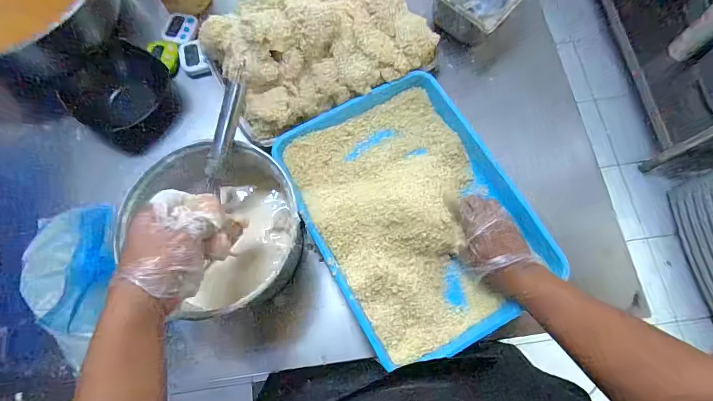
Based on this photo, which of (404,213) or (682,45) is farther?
(682,45)

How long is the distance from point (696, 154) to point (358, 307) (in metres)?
1.397

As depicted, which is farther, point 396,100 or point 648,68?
point 648,68

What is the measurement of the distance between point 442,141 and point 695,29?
143.6 centimetres

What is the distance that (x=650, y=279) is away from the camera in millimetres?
1425

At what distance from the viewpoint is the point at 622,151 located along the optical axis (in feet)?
4.935

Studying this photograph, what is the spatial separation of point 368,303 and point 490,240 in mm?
196

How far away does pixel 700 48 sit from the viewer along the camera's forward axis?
135.6 centimetres

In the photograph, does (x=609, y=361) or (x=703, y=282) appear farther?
(x=703, y=282)

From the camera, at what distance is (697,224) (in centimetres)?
127.4

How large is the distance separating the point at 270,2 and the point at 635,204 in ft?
4.973

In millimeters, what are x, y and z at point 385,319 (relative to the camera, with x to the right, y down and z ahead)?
(41, 169, 534)

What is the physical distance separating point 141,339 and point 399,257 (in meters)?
0.337

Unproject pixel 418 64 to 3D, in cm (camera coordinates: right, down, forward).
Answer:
(10.7, -23.5, 65.3)

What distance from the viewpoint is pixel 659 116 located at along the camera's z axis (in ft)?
4.624

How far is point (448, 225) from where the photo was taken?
553mm

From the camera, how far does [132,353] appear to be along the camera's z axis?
32.5cm

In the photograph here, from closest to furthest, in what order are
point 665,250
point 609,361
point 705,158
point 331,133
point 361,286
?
point 609,361 < point 361,286 < point 331,133 < point 705,158 < point 665,250

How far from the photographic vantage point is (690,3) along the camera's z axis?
147.5 centimetres

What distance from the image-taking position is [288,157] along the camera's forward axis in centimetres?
61.2

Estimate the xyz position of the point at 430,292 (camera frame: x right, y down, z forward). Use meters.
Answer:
(0.108, 0.134, 0.548)

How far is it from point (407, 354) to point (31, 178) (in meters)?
0.823

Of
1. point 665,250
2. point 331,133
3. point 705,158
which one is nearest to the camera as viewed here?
point 331,133
